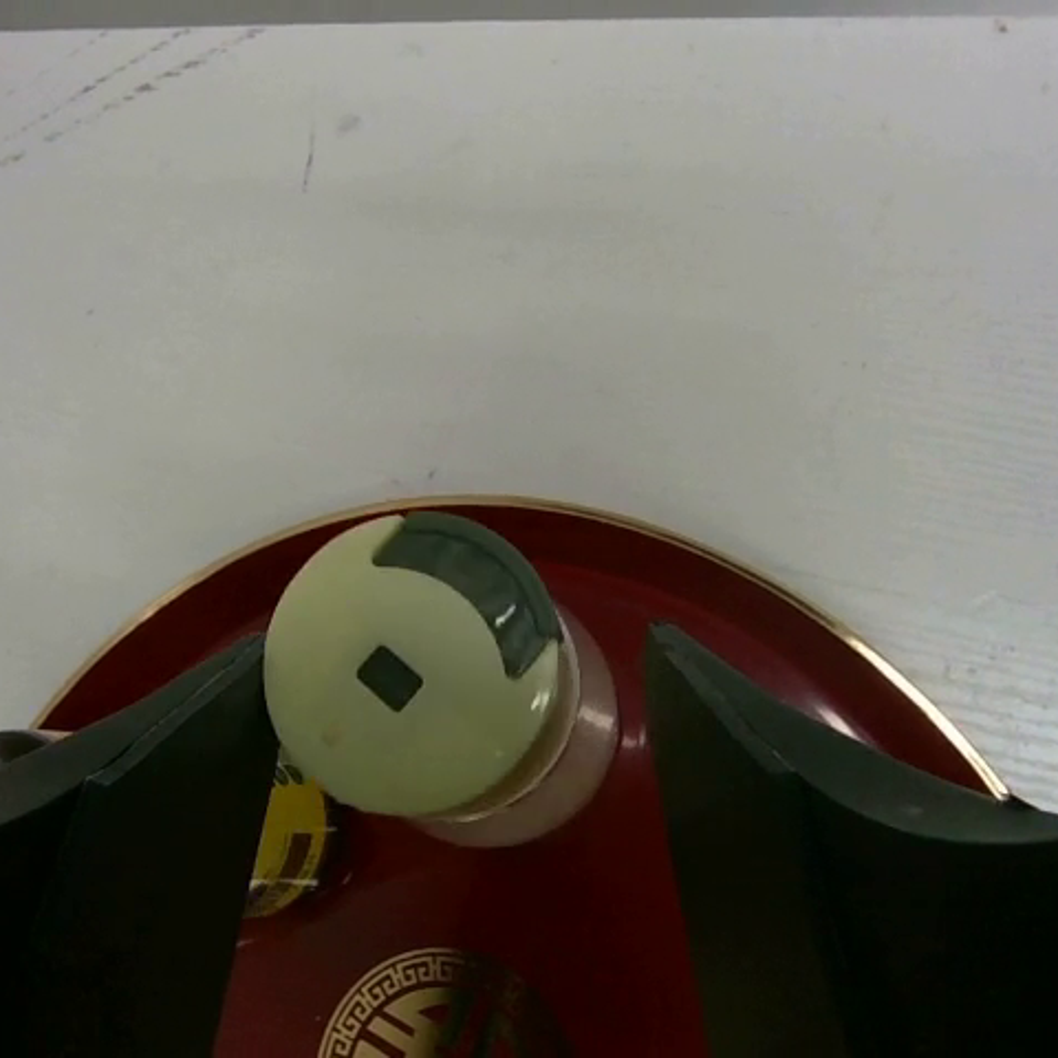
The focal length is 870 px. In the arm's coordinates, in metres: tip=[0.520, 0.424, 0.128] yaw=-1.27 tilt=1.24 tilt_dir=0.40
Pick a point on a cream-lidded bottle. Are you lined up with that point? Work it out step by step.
Cream-lidded bottle: pixel (408, 671)
Going straight down, the gripper lands at: (461, 649)
Offset right in the image ≈ 0.002 m
Offset up in the image ≈ -0.010 m
Image right, in the arm's axes = (cos(yaw), sin(yaw)) = (cos(-1.27), sin(-1.27)) = (0.296, -0.955)
Image up, in the arm's axes = (-sin(yaw), cos(yaw)) = (0.955, 0.296)
Move = offset right * image right + offset up * image up = 0.002 * (0.296, -0.955) + (-0.010) * (0.955, 0.296) = (-0.009, -0.005) m
Target = tip + move = (0.520, 0.424) + (-0.009, -0.005) = (0.511, 0.419) m
Distance to move = sqrt((-0.009)^2 + (-0.005)^2) = 0.010 m
Lined up (within 0.02 m)? 0.010 < 0.02, so yes
